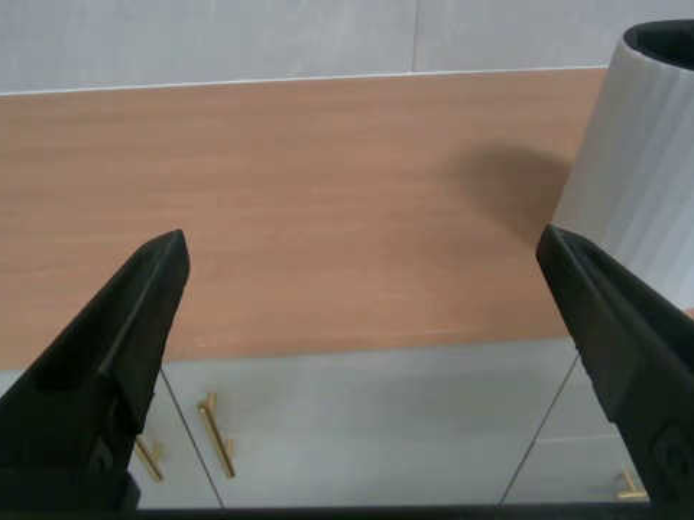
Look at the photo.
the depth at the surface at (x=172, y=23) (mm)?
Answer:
~749 mm
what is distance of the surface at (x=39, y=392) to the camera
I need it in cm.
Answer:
~7.5 cm
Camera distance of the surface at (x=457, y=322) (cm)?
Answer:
~40.2 cm
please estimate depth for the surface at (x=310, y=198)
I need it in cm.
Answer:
~54.2 cm
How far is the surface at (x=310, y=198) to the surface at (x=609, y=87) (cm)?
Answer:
~31.0 cm
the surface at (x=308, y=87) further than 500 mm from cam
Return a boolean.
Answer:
true
